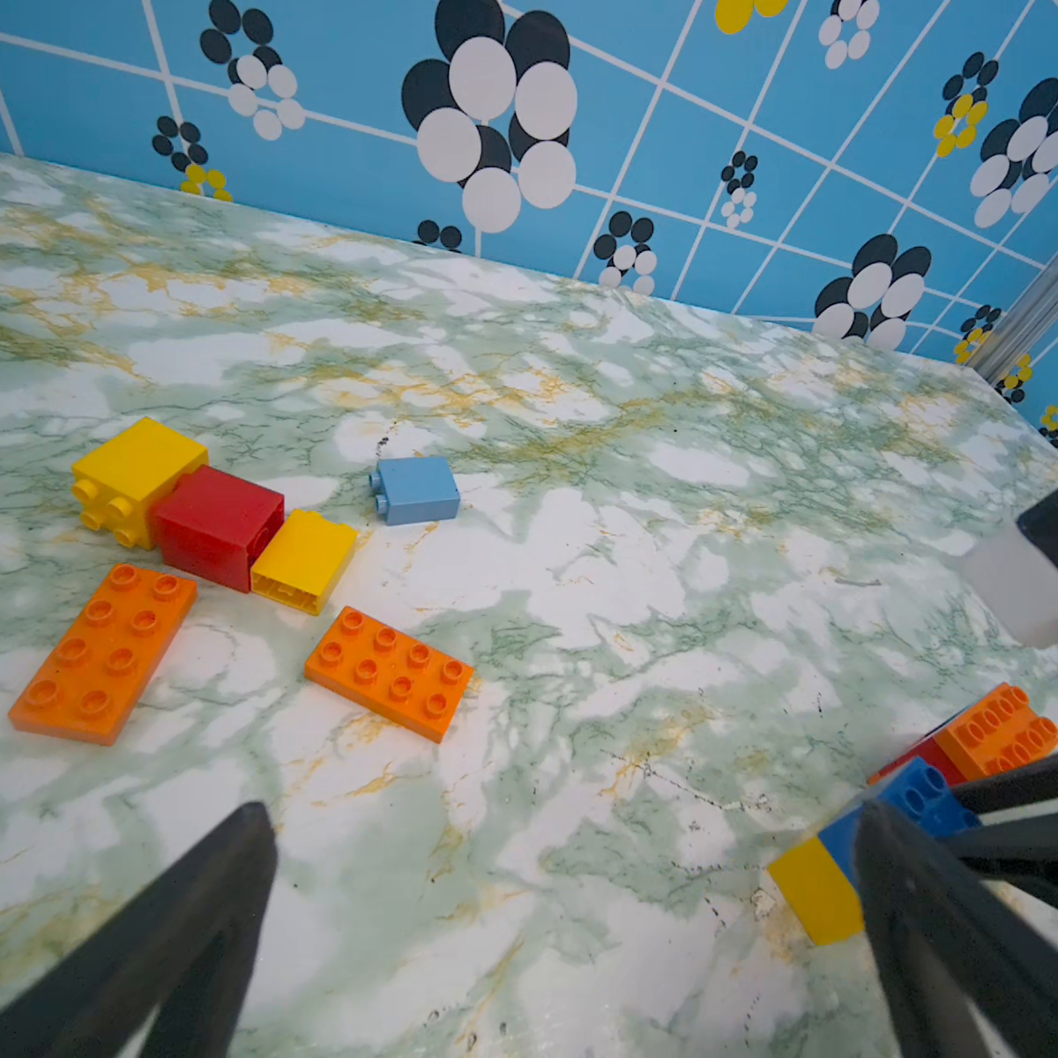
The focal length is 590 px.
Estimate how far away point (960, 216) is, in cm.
71.7
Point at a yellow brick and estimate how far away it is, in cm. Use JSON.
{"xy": [127, 475], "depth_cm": 25.2}
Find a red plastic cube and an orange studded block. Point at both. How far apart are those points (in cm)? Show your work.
Red plastic cube: at (220, 516), depth ≈ 25.4 cm
Orange studded block: at (79, 696), depth ≈ 20.9 cm
Gap across the image ≈ 6.3 cm
Depth gap = 25.4 − 20.9 = 4.5 cm
Distance = √(gap across the image² + depth gap²) = √(6.3² + 4.5²) = 7.7 cm
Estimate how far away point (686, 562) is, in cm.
37.5
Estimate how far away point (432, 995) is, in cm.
19.5
